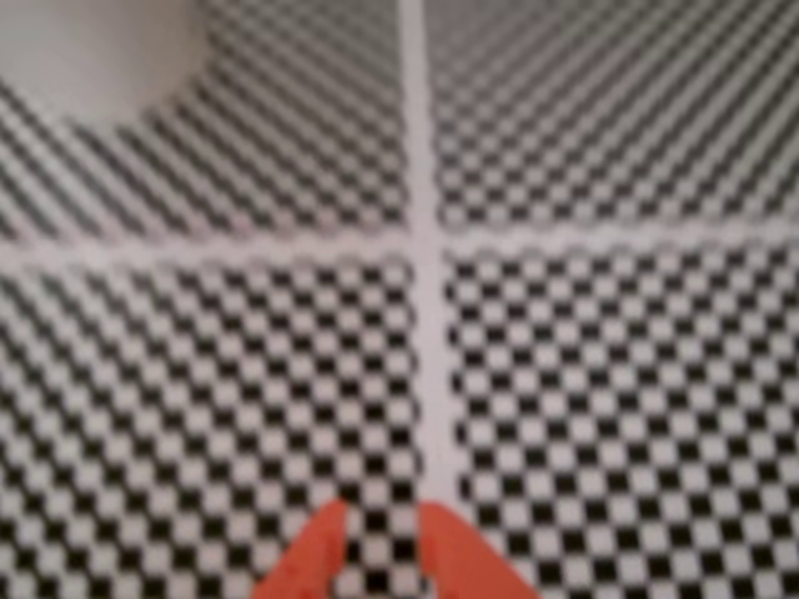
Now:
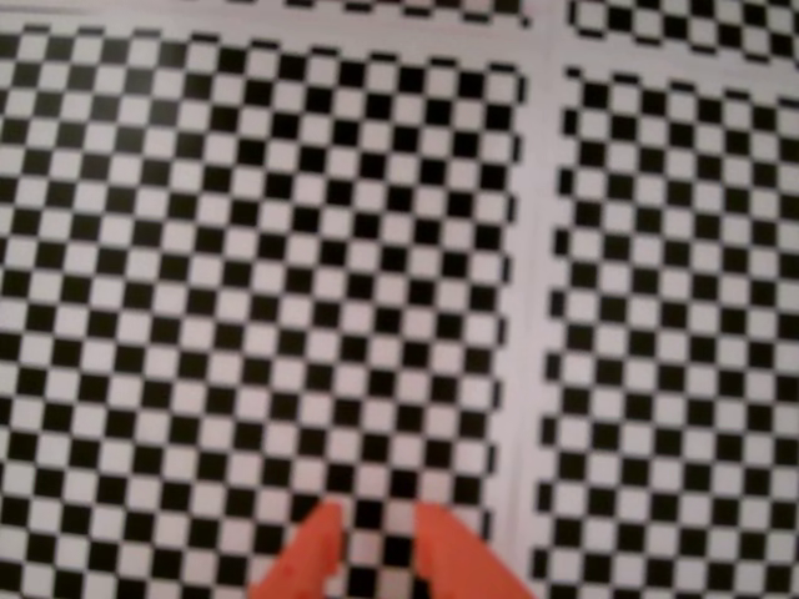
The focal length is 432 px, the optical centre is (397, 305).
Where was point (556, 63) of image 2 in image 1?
[433, 251]
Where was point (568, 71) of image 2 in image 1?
[443, 255]
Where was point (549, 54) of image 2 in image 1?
[428, 246]
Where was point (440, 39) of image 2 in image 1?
[345, 245]
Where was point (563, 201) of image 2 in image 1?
[453, 353]
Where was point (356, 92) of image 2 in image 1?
[285, 290]
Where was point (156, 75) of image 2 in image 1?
[129, 295]
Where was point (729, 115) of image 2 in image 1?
[572, 268]
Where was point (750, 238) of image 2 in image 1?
[607, 364]
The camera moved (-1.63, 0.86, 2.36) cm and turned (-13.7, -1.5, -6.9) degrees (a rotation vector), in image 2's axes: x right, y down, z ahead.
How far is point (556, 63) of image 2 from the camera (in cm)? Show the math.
Match in image 1: (433, 251)
Lens distortion: small
With the camera's turn undone = (433, 251) rotated by (13.7, 1.5, 6.9) degrees = (460, 147)
Parallax in x = 460 - 556 = -96 px
Pixels from centre = 460 - 397 = 63 px
Depth = (focal length * move right - pixels from centre * move ahead) / parallax = (432 * (-1.63) - 63 * 2.36) / (-96) = (-704.16 - 148.68) / (-96) = -852.84 / (-96) = 8.9 cm
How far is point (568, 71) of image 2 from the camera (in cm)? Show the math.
Match in image 1: (443, 255)
Lens distortion: small
With the camera's turn undone = (443, 255) rotated by (13.7, 1.5, 6.9) degrees = (470, 152)
Parallax in x = 470 - 568 = -98 px
Pixels from centre = 470 - 397 = 73 px
Depth = (focal length * move right - pixels from centre * move ahead) / parallax = (432 * (-1.63) - 73 * 2.36) / (-98) = (-704.16 - 172.28) / (-98) = -876.44 / (-98) = 8.9 cm
